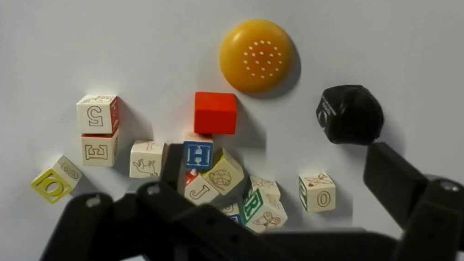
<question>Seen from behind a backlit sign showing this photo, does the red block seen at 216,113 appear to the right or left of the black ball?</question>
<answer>Right.</answer>
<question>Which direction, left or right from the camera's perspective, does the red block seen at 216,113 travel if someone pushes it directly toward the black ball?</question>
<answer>Right.</answer>
